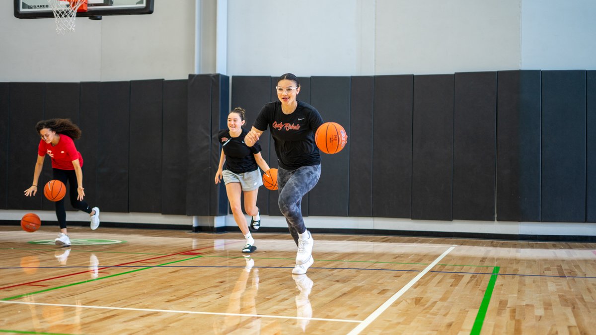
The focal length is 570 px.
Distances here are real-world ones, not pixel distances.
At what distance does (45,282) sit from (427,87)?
21.4ft

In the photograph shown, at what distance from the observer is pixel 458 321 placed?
3328mm

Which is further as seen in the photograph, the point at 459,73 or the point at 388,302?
the point at 459,73

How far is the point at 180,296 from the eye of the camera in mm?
4039

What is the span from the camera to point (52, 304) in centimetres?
370

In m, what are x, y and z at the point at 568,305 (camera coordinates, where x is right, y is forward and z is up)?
(1.80, 3.82, -0.92)

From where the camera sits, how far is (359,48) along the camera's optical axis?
31.3 feet

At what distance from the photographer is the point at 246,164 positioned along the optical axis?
6500 millimetres

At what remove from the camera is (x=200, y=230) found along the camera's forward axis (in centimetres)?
975

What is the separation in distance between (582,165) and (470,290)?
5.21 metres

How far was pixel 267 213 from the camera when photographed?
9.61 meters

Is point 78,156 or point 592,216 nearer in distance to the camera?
point 78,156

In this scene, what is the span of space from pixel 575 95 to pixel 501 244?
2597 millimetres

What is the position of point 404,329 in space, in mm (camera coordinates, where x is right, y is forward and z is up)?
(583, 3137, -889)

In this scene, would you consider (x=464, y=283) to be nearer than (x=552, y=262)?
Yes

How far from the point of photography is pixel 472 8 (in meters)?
9.12

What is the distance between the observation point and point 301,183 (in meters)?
4.90

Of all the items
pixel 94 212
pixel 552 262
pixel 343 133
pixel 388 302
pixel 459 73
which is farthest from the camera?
pixel 459 73

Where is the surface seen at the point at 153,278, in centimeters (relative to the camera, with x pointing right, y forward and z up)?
(-121, 479, -93)

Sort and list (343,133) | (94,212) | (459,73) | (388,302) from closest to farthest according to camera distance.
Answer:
(388,302) → (343,133) → (94,212) → (459,73)

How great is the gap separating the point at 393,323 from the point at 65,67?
9.10m

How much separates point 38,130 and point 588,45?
7.89 meters

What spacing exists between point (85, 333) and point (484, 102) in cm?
747
